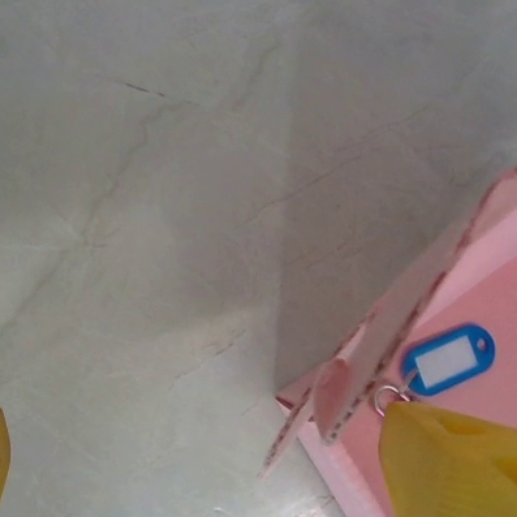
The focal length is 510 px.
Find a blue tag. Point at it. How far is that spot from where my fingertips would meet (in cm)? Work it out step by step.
Where the fingertips would meet: pixel (193, 432), depth ≈ 9.3 cm
Blue tag: pixel (452, 357), depth ≈ 23.0 cm
Ahead = object depth - fingertip depth = 23.0 - 9.3 = 13.7 cm
Right of the fingertips ≈ 11.8 cm
Down from the fingertips ≈ 1.9 cm
Straight-line distance = √(ahead² + right² + down²) = √(13.7² + 11.8² + 1.9²) = 18.2 cm
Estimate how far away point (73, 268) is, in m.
0.204
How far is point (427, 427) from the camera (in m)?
0.077
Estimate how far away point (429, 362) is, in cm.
22.7
